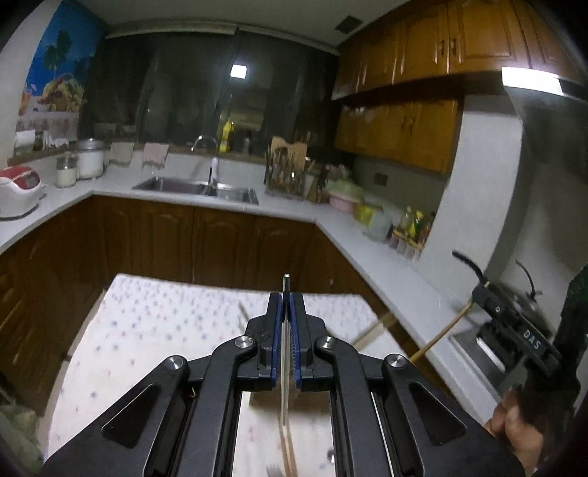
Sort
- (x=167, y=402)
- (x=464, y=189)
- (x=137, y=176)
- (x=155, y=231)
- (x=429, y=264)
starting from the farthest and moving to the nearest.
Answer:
(x=137, y=176) → (x=155, y=231) → (x=429, y=264) → (x=464, y=189) → (x=167, y=402)

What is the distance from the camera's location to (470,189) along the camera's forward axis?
64.4cm

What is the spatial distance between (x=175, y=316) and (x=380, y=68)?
5.056ft

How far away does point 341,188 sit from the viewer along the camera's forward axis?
1.69 meters

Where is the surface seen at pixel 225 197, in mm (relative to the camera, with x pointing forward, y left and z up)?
(1368, 360, 275)

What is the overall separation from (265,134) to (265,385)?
191.7cm

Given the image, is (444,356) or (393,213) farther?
(393,213)

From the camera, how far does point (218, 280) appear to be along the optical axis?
1.39 metres

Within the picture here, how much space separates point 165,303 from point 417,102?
1.36 metres

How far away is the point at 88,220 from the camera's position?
0.98 m

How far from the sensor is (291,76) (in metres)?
1.57

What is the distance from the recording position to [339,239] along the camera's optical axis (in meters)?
1.07

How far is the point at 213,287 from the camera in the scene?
1405 mm

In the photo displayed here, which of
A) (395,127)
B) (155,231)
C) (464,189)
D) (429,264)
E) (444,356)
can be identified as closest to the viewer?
(444,356)

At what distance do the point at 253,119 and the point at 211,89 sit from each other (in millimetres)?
447

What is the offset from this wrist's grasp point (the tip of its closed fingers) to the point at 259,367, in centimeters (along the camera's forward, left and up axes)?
(-6.2, 0.8, -0.8)

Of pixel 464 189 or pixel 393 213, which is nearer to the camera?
pixel 464 189

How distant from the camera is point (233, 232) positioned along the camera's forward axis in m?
1.28

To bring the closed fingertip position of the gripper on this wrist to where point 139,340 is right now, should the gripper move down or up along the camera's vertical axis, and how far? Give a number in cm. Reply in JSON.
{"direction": "down", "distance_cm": 16.9}

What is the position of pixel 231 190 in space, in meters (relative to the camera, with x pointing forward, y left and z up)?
(1.536, 0.363, 0.355)

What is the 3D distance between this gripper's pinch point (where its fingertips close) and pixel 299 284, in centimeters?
136.6

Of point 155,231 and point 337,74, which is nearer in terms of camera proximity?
point 155,231

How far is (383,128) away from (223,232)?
1.14 metres

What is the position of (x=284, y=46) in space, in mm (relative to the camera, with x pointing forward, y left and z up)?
(1426, -9, 1690)

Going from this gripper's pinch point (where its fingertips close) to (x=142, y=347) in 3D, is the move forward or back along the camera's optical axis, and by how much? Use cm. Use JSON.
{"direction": "forward", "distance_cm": 22.6}

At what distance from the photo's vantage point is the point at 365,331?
22.13 inches

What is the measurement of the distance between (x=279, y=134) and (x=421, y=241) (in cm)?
136.6
